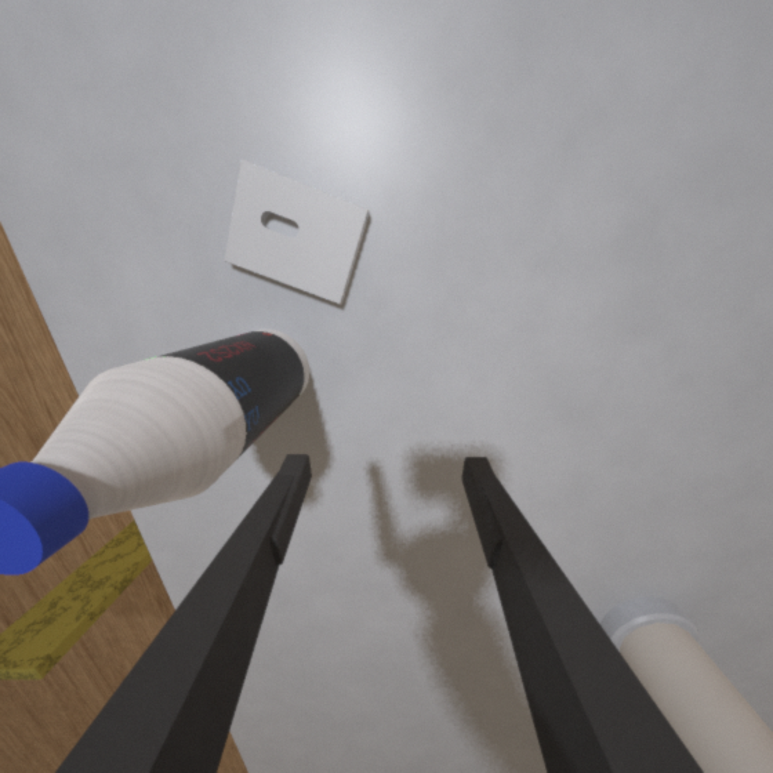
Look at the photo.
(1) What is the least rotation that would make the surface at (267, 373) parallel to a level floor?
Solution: 90°
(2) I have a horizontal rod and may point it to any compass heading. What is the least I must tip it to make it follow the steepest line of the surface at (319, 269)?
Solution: 0°
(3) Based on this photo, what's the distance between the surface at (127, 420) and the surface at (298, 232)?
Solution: 6.6 inches
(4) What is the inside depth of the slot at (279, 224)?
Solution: 0.3 inches
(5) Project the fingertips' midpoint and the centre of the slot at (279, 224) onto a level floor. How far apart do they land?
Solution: 5.8 inches
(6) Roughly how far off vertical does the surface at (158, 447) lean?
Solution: 30°
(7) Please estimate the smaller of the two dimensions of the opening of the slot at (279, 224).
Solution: 0.5 inches
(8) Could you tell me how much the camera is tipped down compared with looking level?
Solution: 72°
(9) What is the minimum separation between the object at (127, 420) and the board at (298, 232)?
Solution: 1.6 inches
